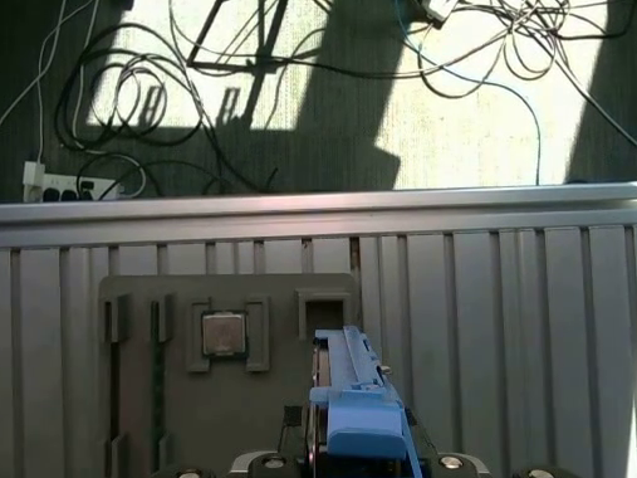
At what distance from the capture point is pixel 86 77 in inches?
49.62

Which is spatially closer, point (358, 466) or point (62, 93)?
point (358, 466)

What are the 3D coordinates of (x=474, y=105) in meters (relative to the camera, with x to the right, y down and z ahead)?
(0.410, -0.352, 1.297)

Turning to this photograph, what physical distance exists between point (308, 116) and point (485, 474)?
1.22 meters

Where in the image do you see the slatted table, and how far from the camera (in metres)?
(524,340), 0.422 metres

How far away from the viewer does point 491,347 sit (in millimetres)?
421

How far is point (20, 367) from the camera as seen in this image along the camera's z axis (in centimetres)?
40.8

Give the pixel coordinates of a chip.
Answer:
[221,333]

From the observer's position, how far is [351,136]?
1280 mm

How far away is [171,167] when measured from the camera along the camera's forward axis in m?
1.26

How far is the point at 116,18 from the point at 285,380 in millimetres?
1207

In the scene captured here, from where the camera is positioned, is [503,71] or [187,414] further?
[503,71]

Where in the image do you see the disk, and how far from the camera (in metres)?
[352,409], 0.122 metres

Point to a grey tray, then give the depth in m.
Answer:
[233,422], 0.397 m

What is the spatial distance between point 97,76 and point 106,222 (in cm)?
101.8

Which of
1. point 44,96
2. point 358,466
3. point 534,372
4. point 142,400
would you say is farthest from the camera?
point 44,96

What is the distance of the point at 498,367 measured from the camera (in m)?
0.42

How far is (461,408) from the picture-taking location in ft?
1.37

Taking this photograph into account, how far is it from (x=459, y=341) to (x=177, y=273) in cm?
24.2

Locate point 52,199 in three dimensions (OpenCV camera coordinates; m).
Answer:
(-0.663, -0.099, 1.232)

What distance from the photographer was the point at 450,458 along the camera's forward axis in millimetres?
115
